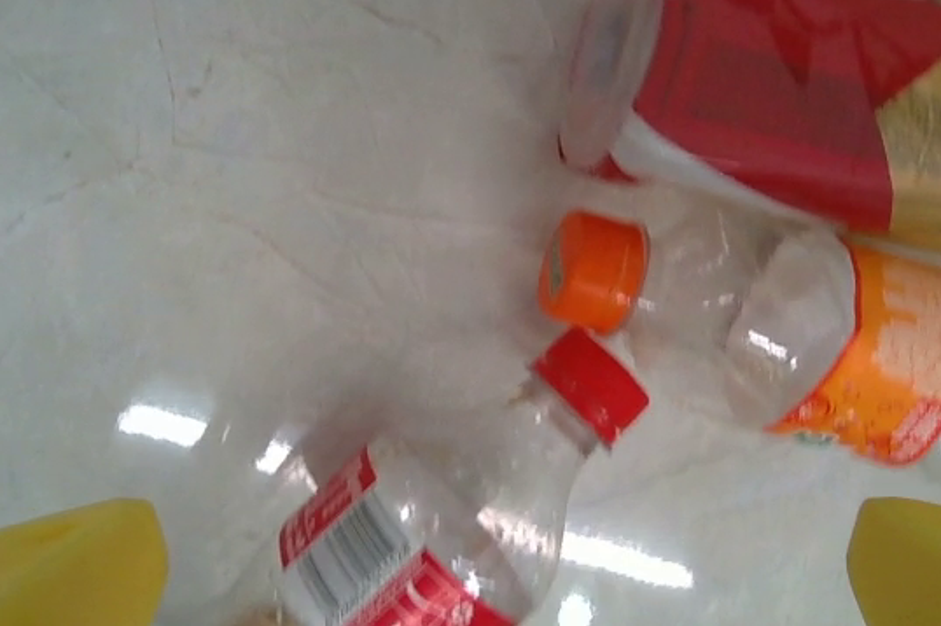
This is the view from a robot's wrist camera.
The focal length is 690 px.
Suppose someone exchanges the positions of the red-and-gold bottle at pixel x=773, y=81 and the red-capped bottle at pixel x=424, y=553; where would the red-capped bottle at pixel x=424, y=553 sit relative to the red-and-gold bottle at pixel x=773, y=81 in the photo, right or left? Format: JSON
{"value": "right"}
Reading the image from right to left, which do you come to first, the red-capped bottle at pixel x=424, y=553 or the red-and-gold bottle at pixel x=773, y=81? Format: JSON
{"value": "the red-and-gold bottle"}
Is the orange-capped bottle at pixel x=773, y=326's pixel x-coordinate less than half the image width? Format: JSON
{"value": "no"}
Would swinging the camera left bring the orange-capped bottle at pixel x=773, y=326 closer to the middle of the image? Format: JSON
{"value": "no"}
